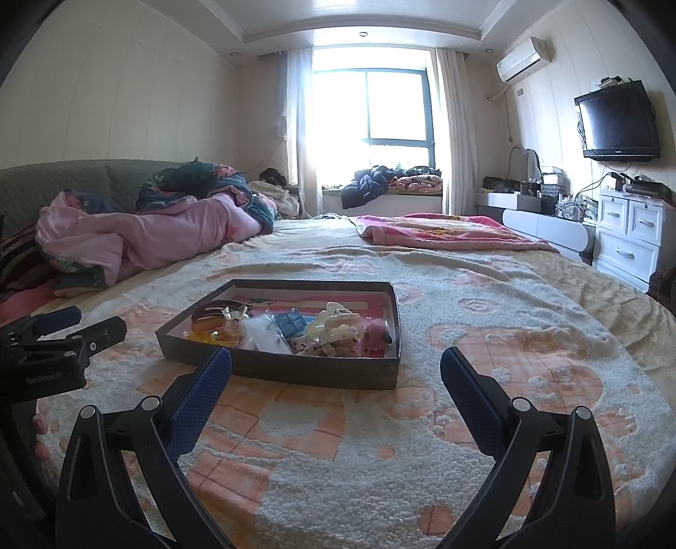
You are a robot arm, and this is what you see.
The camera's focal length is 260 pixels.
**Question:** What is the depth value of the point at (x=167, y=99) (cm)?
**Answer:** ~151.4 centimetres

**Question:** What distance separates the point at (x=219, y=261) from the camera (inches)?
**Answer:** ~31.2 inches

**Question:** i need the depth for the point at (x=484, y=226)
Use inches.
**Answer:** ~48.7 inches

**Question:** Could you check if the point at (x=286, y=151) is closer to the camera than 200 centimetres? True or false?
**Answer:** false

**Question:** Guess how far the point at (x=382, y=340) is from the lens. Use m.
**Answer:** ~0.293 metres

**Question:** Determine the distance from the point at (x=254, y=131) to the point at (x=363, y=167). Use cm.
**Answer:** ~146.0 centimetres

